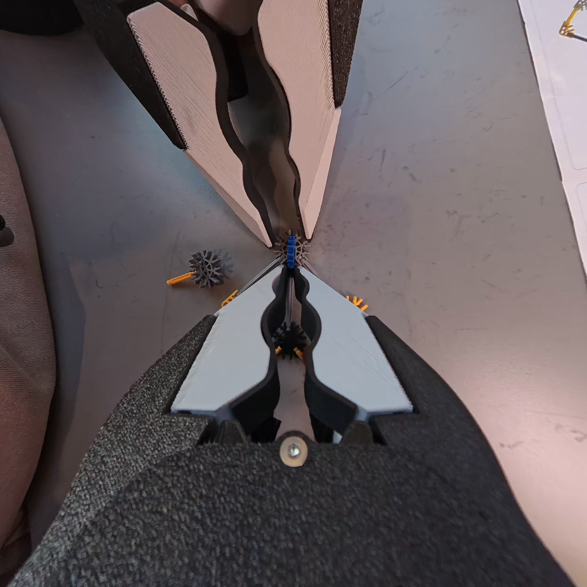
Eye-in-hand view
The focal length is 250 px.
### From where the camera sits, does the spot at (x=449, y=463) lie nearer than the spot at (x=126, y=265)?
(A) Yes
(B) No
A

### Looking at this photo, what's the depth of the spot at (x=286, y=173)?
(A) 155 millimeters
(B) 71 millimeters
A

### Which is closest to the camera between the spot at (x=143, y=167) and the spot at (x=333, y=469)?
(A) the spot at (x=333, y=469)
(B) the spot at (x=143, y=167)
A

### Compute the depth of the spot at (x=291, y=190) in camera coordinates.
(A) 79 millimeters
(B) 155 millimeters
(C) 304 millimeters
B

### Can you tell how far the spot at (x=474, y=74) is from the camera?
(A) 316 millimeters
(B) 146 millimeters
B

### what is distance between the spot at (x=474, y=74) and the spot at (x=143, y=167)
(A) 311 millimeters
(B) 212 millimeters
B

